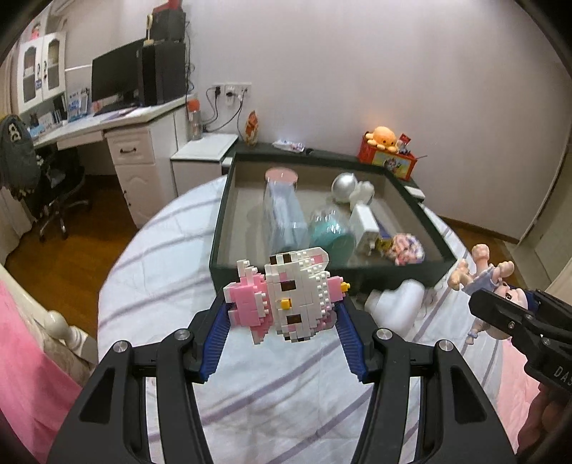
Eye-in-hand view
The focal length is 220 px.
From the camera, how far is pixel 177,167? Report lengths in centimeters.
Roughly 108.6 cm.
Could you check which is nearer to the camera, pixel 398,119 or pixel 375,230?
Pixel 375,230.
Find the depth of pixel 244,122. Report lengths in centimeters.
Roughly 126.1 cm.
I want to know how far pixel 429,326 is from the camera. Report lengths in centimeters.
Roughly 19.7 cm.
